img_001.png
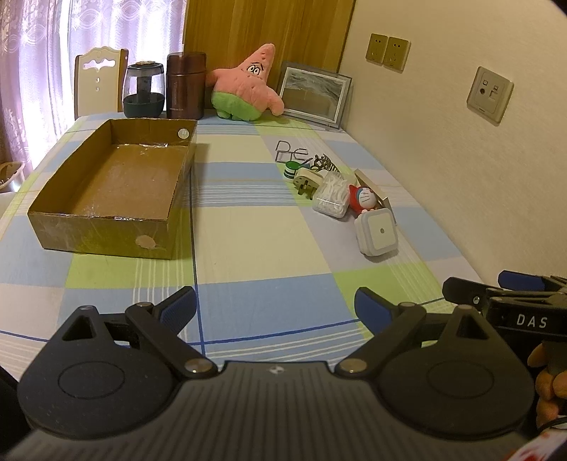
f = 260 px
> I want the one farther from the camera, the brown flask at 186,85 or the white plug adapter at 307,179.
brown flask
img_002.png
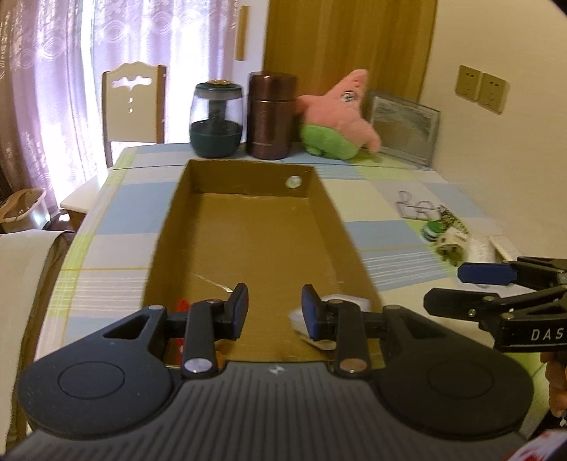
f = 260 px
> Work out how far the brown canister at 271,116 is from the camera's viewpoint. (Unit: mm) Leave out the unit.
539
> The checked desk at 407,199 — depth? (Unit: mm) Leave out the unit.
520
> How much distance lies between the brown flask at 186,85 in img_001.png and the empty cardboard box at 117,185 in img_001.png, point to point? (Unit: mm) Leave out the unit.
361
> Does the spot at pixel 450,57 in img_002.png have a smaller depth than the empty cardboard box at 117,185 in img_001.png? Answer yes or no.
no
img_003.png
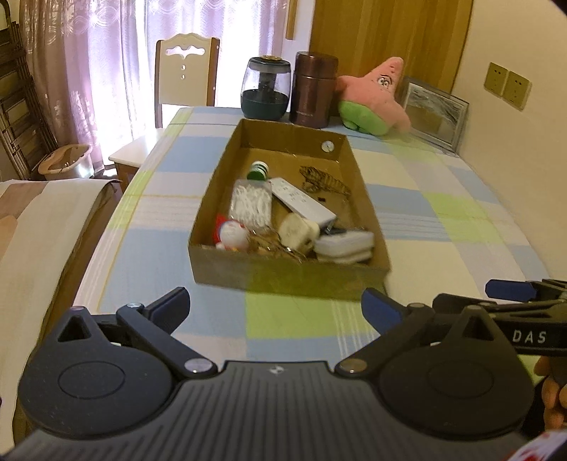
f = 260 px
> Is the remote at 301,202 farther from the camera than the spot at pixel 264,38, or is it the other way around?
spot at pixel 264,38
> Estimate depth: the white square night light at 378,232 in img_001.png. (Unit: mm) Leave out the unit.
363
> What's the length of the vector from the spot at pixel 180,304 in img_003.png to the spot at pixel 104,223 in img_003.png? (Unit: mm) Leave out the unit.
932
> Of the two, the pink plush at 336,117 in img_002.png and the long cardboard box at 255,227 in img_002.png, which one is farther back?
pink plush
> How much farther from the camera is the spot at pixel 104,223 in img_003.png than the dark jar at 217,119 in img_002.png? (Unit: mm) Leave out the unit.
305
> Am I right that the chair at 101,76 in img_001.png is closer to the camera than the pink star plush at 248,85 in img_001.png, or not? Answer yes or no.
no
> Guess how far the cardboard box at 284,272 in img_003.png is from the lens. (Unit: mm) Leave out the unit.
264
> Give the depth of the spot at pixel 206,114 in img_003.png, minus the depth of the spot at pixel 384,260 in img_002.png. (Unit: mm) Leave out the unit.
287
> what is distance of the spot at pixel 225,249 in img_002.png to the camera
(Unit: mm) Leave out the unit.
349
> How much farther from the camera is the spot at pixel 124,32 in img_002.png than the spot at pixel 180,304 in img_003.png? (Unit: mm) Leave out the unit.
813
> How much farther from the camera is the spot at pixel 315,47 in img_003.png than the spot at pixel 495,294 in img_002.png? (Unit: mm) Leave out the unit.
478
